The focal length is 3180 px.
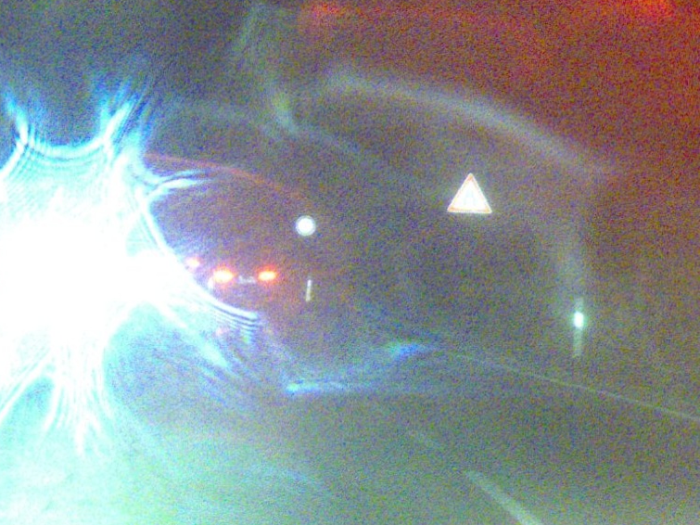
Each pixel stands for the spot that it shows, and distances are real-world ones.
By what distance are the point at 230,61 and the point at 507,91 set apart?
1894cm

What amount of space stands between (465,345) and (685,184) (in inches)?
201

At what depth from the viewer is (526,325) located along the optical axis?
59.7 m

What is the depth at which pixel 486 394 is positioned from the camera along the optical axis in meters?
59.8

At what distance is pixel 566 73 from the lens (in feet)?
195

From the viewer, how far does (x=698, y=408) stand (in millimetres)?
34049

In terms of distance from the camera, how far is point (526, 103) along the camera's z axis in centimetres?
5968

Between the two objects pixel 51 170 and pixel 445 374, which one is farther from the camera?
pixel 445 374

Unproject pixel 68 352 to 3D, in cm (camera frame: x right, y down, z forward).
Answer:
(-366, 115, 4129)

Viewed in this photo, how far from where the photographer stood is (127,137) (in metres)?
41.4

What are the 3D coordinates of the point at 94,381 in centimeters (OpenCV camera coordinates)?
(-269, 124, 3350)

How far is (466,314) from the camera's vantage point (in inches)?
2356

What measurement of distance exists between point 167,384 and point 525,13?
2007 centimetres

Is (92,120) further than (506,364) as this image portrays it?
No

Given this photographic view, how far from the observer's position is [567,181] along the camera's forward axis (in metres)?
59.7

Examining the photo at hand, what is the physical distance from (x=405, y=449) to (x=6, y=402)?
19.4 metres

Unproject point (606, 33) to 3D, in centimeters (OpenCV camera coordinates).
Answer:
(529, -468, 6537)

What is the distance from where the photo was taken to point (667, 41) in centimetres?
5972

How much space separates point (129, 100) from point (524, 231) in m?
19.4

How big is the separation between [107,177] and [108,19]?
2024 mm

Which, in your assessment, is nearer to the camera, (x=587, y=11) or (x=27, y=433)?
(x=27, y=433)
